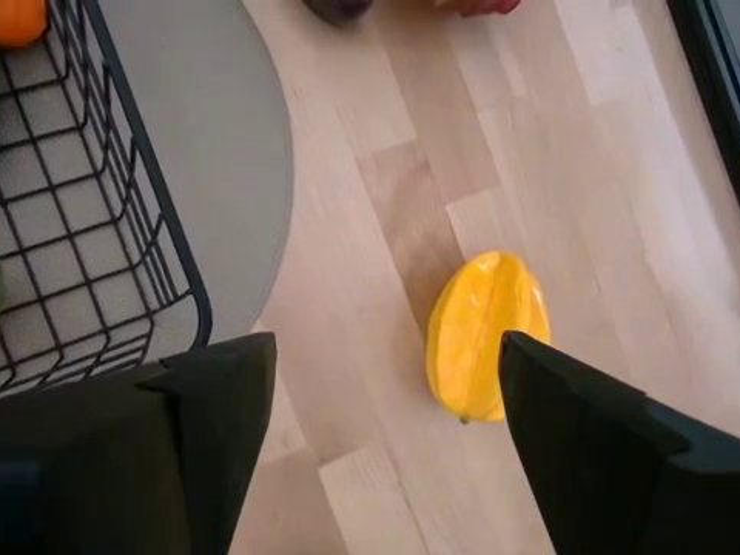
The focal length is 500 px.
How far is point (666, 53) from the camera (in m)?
0.38
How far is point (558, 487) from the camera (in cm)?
7.6
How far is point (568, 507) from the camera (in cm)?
7.4
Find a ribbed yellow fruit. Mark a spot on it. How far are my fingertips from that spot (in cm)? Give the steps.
Where the fingertips would meet: at (378, 365), depth ≈ 10.9 cm
Ribbed yellow fruit: at (491, 302), depth ≈ 28.4 cm
Forward = object depth - fingertip depth = 28.4 - 10.9 = 17.5 cm
Right of the fingertips ≈ 8.1 cm
Down from the fingertips ≈ -0.5 cm
Distance = sqrt(forward^2 + right^2 + down^2) = sqrt(17.5^2 + 8.1^2 + (-0.5)^2) = 19.3 cm
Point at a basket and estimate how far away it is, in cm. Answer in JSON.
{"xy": [65, 215], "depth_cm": 27.9}
